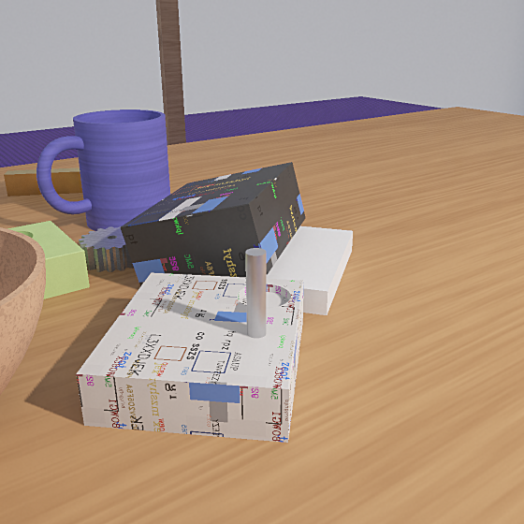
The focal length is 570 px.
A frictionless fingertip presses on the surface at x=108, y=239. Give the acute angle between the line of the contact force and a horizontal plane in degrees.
87°
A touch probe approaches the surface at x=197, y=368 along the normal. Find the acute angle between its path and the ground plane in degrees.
90°
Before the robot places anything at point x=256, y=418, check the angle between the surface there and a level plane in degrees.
90°
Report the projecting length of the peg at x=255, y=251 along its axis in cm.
4.0 cm
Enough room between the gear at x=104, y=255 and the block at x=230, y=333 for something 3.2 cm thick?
yes
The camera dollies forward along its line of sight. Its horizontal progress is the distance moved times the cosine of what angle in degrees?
23°
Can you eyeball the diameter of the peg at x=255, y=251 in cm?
0.9 cm
